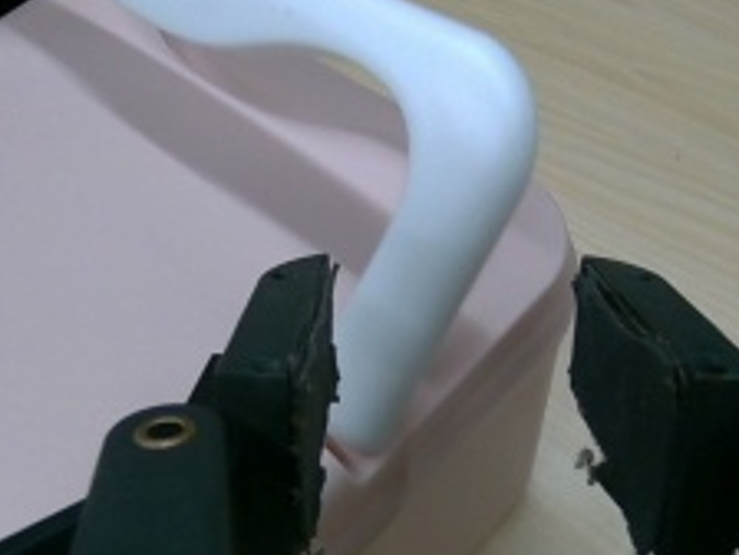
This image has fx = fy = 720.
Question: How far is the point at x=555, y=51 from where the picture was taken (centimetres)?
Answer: The depth is 42.8 cm.

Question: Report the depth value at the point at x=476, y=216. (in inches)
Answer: It's about 3.9 in away.

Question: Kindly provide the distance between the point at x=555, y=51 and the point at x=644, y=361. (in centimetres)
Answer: 38.8 cm or so.

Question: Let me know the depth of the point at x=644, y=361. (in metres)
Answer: Approximately 0.079 m.

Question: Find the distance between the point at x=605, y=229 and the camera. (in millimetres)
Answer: Maybe 346 mm.

